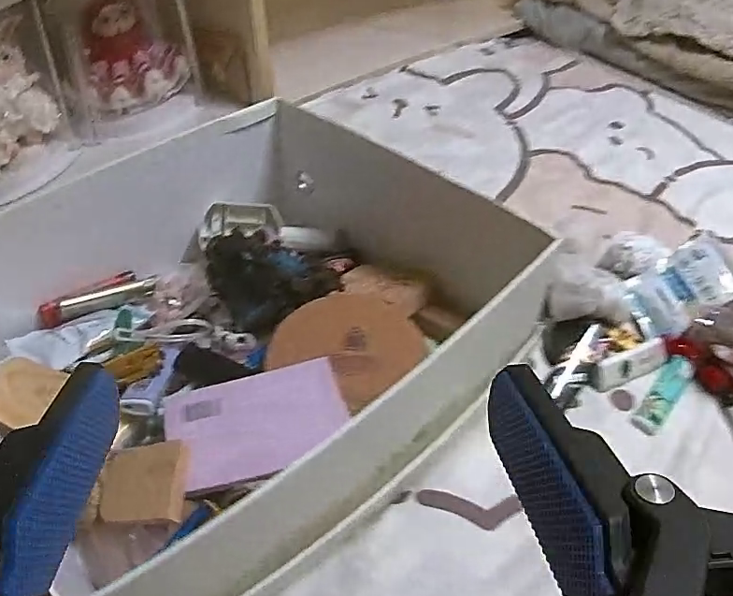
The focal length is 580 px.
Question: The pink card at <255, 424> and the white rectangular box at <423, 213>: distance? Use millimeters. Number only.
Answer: 183

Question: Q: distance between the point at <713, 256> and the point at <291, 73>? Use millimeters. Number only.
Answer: 573

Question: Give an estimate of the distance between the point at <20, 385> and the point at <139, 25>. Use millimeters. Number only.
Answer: 491

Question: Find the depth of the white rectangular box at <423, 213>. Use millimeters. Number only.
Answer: 385

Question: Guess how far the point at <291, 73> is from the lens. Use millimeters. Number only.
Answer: 734

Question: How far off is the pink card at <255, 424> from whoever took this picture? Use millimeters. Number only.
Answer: 284

